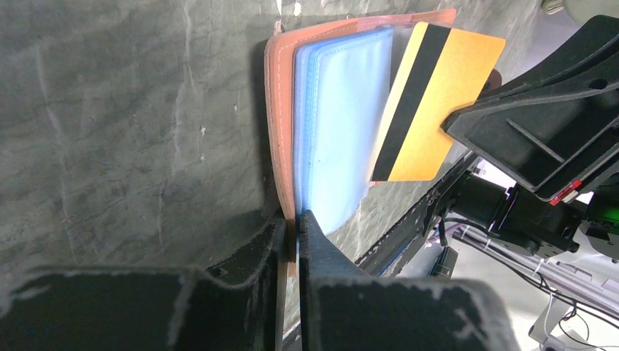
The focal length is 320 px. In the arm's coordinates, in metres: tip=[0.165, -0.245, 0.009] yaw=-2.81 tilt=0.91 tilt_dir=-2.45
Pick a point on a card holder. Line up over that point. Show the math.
Card holder: at (342, 65)
Where the gripper would land: (285, 208)
Error right in the image ≈ 0.024 m
Error up in the image ≈ 0.066 m
Image right, in the arm's axes = (cos(yaw), sin(yaw)) = (cos(-2.81), sin(-2.81)) = (-0.946, -0.326)
Image up, in the arm's axes = (-sin(yaw), cos(yaw)) = (0.326, -0.946)
Move = error right * image right + error up * image up = 0.024 * (-0.946, -0.326) + 0.066 * (0.326, -0.946) = (-0.001, -0.070) m
Target = tip + move = (0.165, -0.245) + (-0.001, -0.070) = (0.164, -0.315) m
Length of the move = sqrt((-0.001)^2 + (-0.070)^2) = 0.070 m
Lined up before moving (within 0.02 m)? 0.070 >= 0.02, so no
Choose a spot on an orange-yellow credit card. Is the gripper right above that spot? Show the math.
Orange-yellow credit card: at (450, 58)
Where the gripper would land: (285, 208)
Error right in the image ≈ 0.084 m
Error up in the image ≈ 0.061 m
Image right, in the arm's axes = (cos(yaw), sin(yaw)) = (cos(-2.81), sin(-2.81)) = (-0.946, -0.326)
Image up, in the arm's axes = (-sin(yaw), cos(yaw)) = (0.326, -0.946)
Move = error right * image right + error up * image up = 0.084 * (-0.946, -0.326) + 0.061 * (0.326, -0.946) = (-0.060, -0.085) m
Target = tip + move = (0.165, -0.245) + (-0.060, -0.085) = (0.105, -0.330) m
Length of the move = sqrt((-0.060)^2 + (-0.085)^2) = 0.104 m
Lined up (within 0.02 m)? 0.104 >= 0.02, so no
